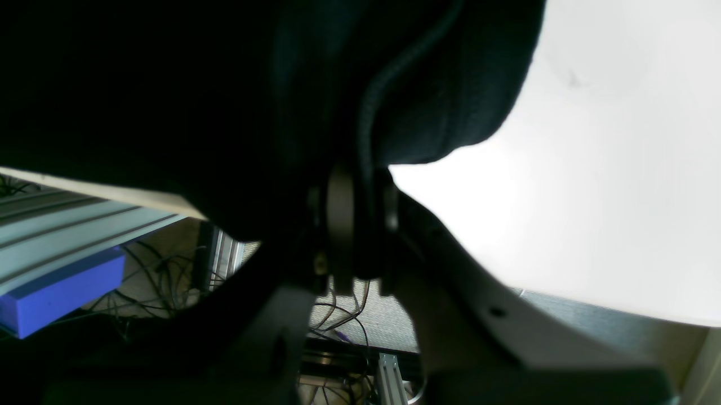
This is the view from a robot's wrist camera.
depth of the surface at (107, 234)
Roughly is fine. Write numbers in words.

Three hundred thirty-seven millimetres

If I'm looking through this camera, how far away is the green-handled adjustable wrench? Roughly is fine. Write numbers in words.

No green-handled adjustable wrench in view

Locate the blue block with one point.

(62, 292)

